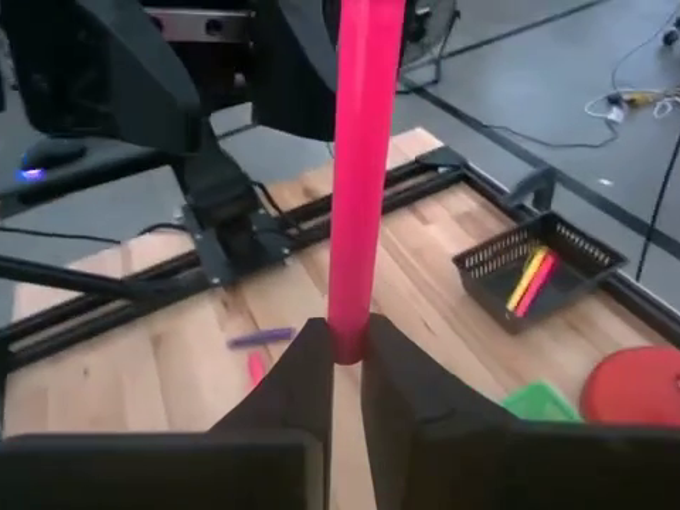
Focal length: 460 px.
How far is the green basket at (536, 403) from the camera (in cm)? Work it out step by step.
True size ≈ 5.3 cm
Edge pixels: (505, 399), (568, 402)
Apparent size = √((568 - 505)² + (402 - 399)²) = 63 px
Depth = focal length × true size / apparent size = 460 × 5.3 / 63 = 38.7 cm
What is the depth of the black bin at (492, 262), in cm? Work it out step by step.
True size ≈ 15.4 cm
Edge pixels: (476, 300), (590, 237)
Apparent size = √((590 - 476)² + (300 - 237)²) = 130 px
Depth = focal length × true size / apparent size = 460 × 15.4 / 130 = 54.5 cm
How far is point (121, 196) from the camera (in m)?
2.541
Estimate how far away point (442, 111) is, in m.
2.558
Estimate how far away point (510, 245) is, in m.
0.575
